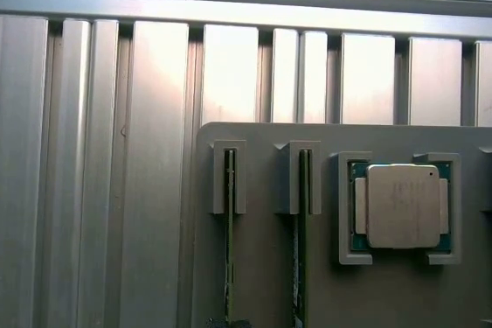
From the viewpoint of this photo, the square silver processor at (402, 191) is 17.4 centimeters away.
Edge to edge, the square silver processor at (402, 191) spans 3.8 centimeters.
